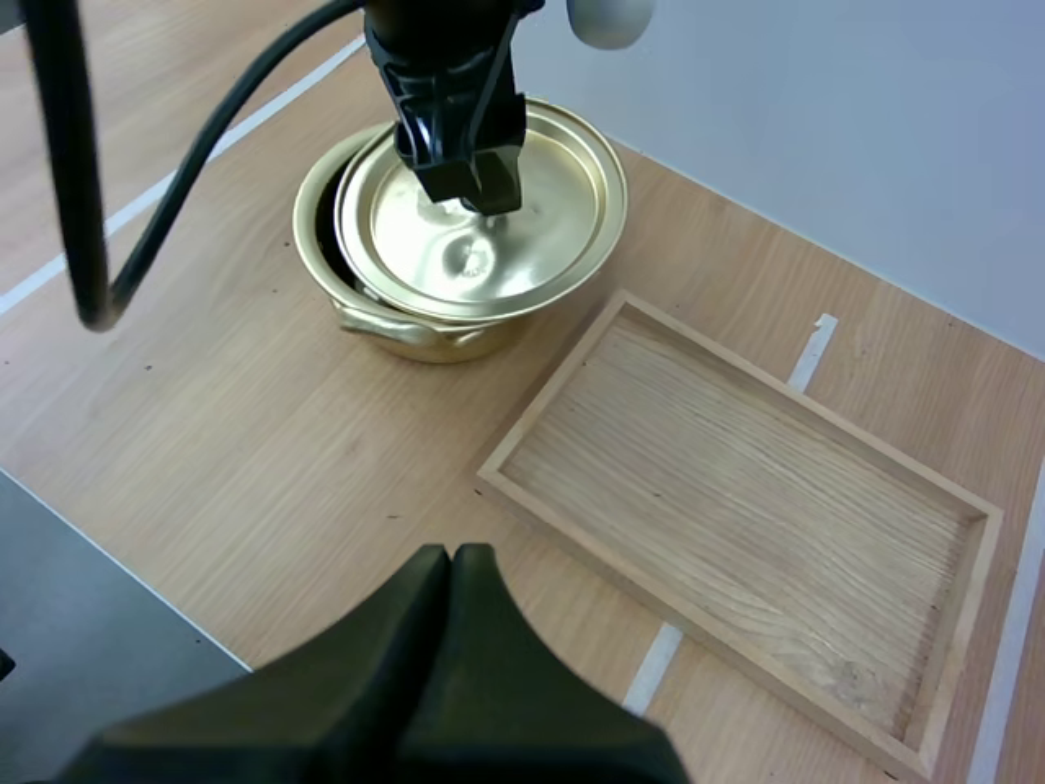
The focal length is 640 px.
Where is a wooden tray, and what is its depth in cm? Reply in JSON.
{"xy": [825, 562], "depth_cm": 35.5}
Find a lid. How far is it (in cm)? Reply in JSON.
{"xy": [441, 260], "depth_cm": 34.7}
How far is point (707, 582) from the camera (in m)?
0.345
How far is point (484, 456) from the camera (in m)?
0.376
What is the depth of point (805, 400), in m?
0.386
